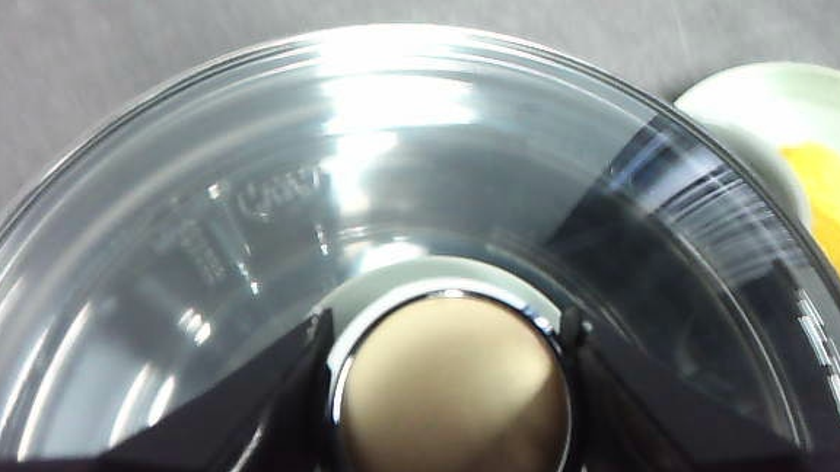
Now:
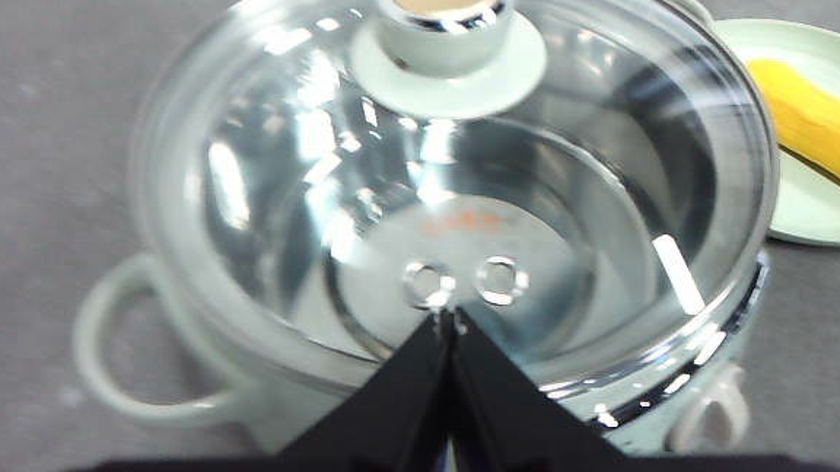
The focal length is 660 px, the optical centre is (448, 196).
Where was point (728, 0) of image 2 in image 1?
[764, 11]
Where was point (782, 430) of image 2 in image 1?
out of view
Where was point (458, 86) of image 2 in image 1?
out of view
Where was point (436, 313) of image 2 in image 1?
on the gripper
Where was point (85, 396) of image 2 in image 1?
out of view
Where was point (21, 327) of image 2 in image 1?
out of view
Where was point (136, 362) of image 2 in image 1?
out of view
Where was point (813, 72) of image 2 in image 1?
out of view
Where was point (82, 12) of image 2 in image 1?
out of view
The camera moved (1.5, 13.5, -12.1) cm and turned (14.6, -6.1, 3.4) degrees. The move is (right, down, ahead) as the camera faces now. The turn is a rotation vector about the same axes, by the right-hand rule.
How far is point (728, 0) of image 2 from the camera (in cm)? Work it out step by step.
In image 1: (764, 11)
Lens distortion: small
Corrected for the turn = (764, 11) rotated by (-14.6, 6.1, -3.4) degrees = (833, 158)
Shift in y = 158 − 0 = 158 px
Pixels from centre = 158 − 196 = -38 px
Depth = (focal length × move down − pixels from centre × move ahead) ÷ shift = (660 × 13.5 − (-38) × (-12.1)) ÷ 158 = (8910 − 459.8) ÷ 158 = 8450.2 ÷ 158 = 53.5 cm
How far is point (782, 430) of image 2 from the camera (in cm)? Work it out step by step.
In image 1: out of view, so can't triangulate
Depth by eye ≈ 31.8 cm
